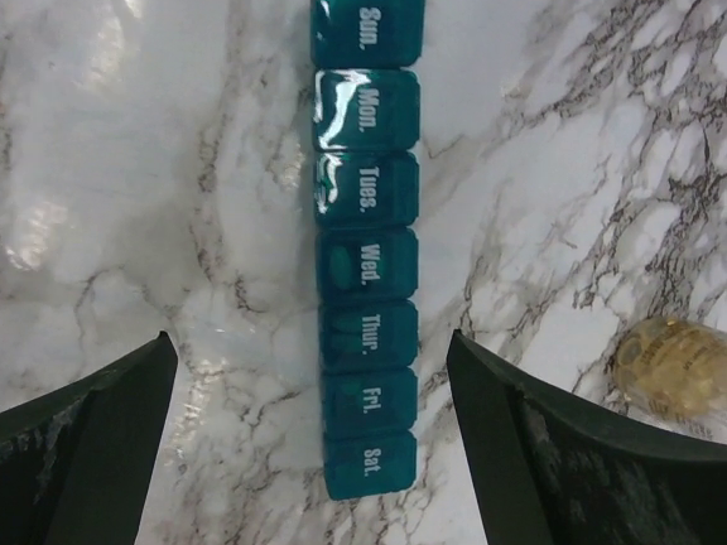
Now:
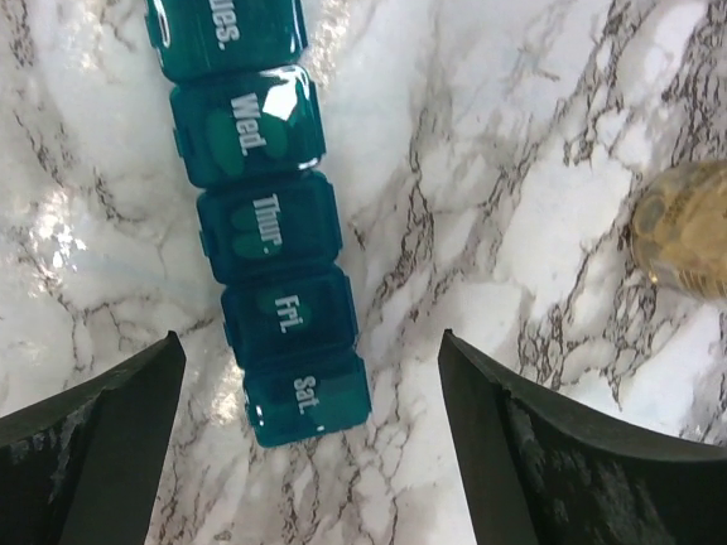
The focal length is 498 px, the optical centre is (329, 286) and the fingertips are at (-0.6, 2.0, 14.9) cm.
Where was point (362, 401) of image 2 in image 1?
[410, 472]
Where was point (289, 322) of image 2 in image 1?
[370, 406]
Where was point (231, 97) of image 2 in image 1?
[362, 245]
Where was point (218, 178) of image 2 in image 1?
[340, 297]
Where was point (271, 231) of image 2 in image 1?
[371, 339]
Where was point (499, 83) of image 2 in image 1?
[535, 246]
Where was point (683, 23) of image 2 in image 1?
[664, 220]
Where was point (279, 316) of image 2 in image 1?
[364, 400]
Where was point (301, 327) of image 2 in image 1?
[377, 410]
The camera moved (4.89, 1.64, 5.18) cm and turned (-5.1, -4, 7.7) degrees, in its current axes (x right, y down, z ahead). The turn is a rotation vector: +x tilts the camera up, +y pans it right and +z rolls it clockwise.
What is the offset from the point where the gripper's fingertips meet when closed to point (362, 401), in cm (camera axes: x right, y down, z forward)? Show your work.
Same point in image 1: (410, 472)
Lens distortion: small
With the camera's turn undone = (410, 472) rotated by (5.1, 4, -7.7) degrees = (464, 411)
Disparity in x = 464 - 362 = 102 px
Pixels from centre = 464 - 329 = 135 px
Depth = (focal length × move right - pixels from centre × move ahead) / disparity = (498 × 4.89 - 135 × 5.18) / 102 = (2435.22 - 699.3) / 102 = 1735.92 / 102 = 17.0 cm
Right of the camera = (x - centre x) × depth / focal length = (362 - 329) × 17.0 / 498 = 1.1 cm
Down from the camera = (y - centre y) × depth / focal length = (401 - 286) × 17.0 / 498 = 3.9 cm
From the fingertips = (right, down, depth) - fingertips = (1.1, 3.9, 17.0) - (-0.6, 2.0, 14.9) = (1.7, 1.9, 2.1) cm
Is that point where the fingertips would close? no
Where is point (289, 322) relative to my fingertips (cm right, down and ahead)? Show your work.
Same point in image 1: (370, 406)
Lens distortion: small
With the camera's turn undone = (370, 406) rotated by (5.1, 4, -7.7) degrees = (417, 352)
Disparity in x = 417 - 289 = 128 px
Pixels from centre = 417 - 329 = 88 px
Depth = (focal length × move right - pixels from centre × move ahead) / disparity = (498 × 4.89 - 88 × 5.18) / 128 = (2435.22 - 455.84) / 128 = 1979.38 / 128 = 15.5 cm
Right of the camera = (x - centre x) × depth / focal length = (289 - 329) × 15.5 / 498 = -1.2 cm
Down from the camera = (y - centre y) × depth / focal length = (322 - 286) × 15.5 / 498 = 1.1 cm
From the fingertips = (right, down, depth) - fingertips = (-1.2, 1.1, 15.5) - (-0.6, 2.0, 14.9) = (-0.6, -0.9, 0.6) cm
Is that point where the fingertips would close? maybe
